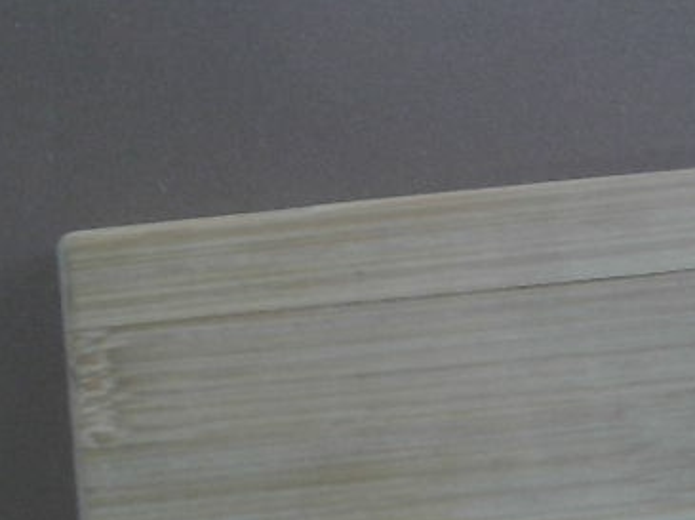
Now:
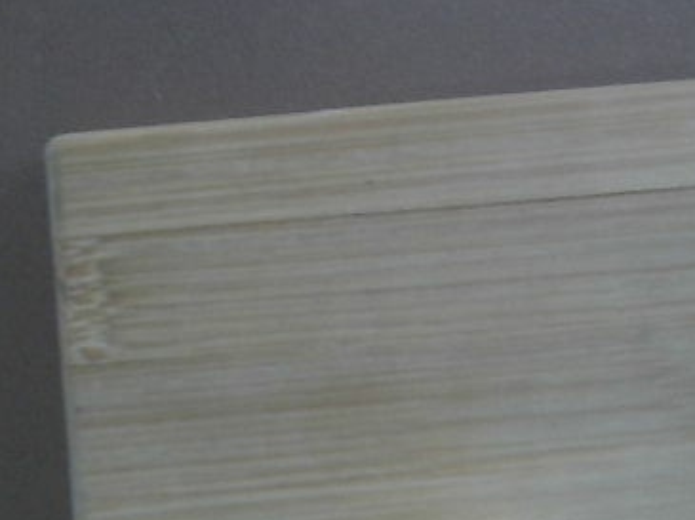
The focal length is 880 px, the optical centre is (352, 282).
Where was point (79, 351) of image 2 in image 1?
[89, 435]
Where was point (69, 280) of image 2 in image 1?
[80, 369]
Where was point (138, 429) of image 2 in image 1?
[145, 507]
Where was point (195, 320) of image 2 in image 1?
[197, 405]
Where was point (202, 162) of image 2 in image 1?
[203, 257]
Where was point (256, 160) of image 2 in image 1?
[253, 254]
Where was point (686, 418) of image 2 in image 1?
[660, 491]
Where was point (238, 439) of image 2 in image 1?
[239, 515]
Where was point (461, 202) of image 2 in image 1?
[445, 291]
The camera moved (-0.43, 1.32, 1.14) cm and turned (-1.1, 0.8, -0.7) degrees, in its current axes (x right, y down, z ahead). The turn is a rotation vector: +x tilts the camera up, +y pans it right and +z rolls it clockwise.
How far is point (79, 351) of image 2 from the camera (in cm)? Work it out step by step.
Same point in image 1: (89, 435)
Lens distortion: small
Without the rotation = (89, 435) rotated by (1.1, -0.8, 0.7) degrees = (75, 415)
Disparity in y = 415 - 351 = 64 px
Pixels from centre = 415 - 282 = 133 px
Depth = (focal length * move down - pixels from centre * move ahead) / disparity = (880 * 1.32 - 133 * 1.14) / 64 = (1161.6 - 151.62) / 64 = 1009.98 / 64 = 15.8 cm
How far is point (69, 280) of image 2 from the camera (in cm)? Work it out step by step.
Same point in image 1: (80, 369)
Lens distortion: small
Without the rotation = (80, 369) rotated by (1.1, -0.8, 0.7) degrees = (66, 349)
Disparity in y = 349 - 280 = 69 px
Pixels from centre = 349 - 282 = 67 px
Depth = (focal length * move down - pixels from centre * move ahead) / disparity = (880 * 1.32 - 67 * 1.14) / 69 = (1161.6 - 76.38) / 69 = 1085.22 / 69 = 15.7 cm
